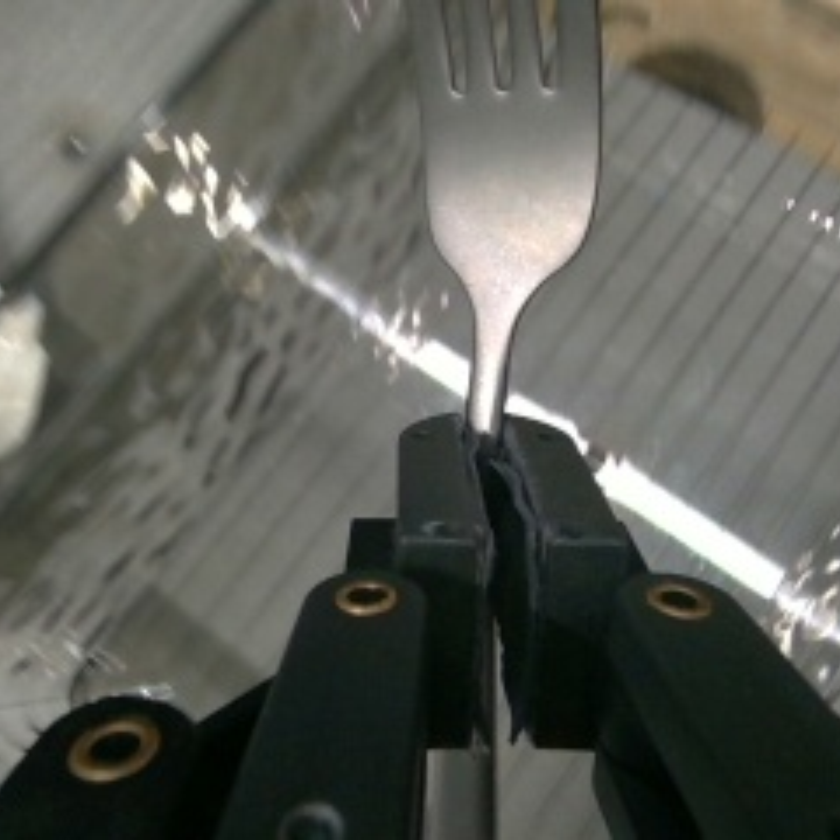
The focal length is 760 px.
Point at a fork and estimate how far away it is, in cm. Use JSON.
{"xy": [509, 113], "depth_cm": 9.4}
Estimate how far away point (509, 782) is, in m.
0.18
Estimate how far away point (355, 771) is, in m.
0.05
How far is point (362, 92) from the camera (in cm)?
15.1
